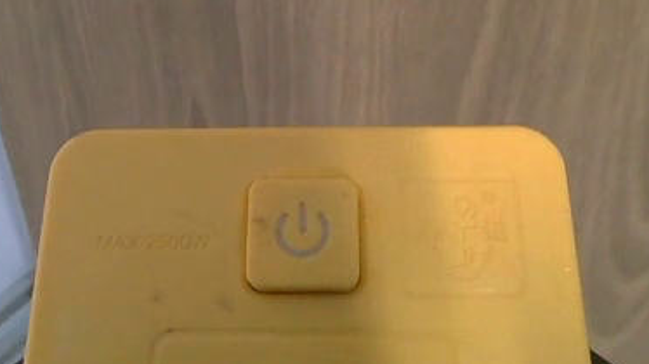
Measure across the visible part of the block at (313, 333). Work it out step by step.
Real size ≈ 5.7 cm
Opposite edges: (30, 333), (587, 333)
Size in pixels = 587 − 30 = 557 px
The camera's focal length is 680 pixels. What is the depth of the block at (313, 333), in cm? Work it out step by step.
Distance from the camera = focal length × real size / size in pixels = 680 × 5.7 / 557 = 7.0 cm
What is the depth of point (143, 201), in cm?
7.5
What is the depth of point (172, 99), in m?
0.270
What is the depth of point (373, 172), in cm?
7.5
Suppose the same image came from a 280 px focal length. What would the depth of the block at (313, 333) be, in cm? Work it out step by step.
Distance from the camera = focal length × real size / size in pixels = 280 × 5.7 / 557 = 2.9 cm
